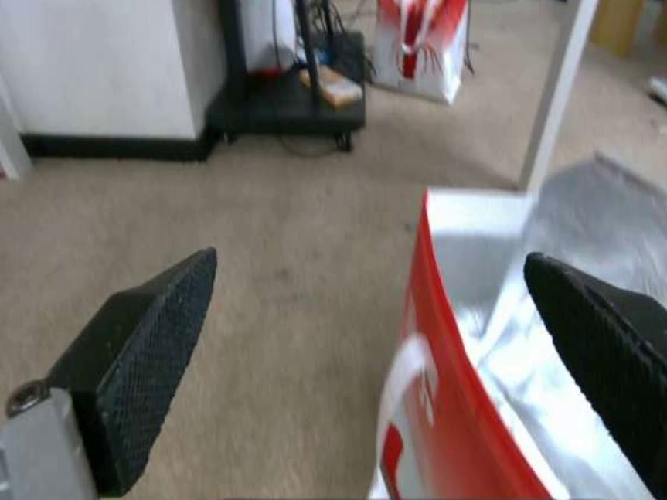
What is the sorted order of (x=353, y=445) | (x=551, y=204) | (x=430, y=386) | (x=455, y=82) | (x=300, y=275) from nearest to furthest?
(x=430, y=386) < (x=551, y=204) < (x=353, y=445) < (x=300, y=275) < (x=455, y=82)

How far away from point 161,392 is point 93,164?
3.404 ft

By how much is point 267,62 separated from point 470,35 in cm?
118.1

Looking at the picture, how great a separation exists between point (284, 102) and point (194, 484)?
2.481 feet

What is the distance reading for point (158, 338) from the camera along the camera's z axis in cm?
8.1

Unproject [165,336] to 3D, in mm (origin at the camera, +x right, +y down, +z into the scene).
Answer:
(-38, 15, 84)

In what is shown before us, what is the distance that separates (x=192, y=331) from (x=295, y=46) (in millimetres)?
1060

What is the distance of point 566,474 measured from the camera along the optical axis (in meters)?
0.43

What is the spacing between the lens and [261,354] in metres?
0.57

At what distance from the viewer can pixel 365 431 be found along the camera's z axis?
0.49 metres

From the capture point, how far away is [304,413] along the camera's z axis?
508mm

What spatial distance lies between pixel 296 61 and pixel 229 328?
28.44 inches

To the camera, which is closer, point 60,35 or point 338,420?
point 338,420

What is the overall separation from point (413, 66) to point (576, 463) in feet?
3.32

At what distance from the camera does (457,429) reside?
0.667 feet

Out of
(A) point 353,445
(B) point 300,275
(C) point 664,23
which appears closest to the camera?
(A) point 353,445

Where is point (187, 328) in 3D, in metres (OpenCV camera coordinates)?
(-0.037, 0.015, 0.095)

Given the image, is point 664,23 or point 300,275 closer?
point 300,275

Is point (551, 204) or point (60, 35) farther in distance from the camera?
point (60, 35)

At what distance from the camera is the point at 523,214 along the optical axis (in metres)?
0.30

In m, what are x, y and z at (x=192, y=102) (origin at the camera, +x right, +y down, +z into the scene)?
(-0.339, -0.265, 0.894)

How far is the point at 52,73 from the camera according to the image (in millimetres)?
856

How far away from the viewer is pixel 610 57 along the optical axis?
1609 millimetres
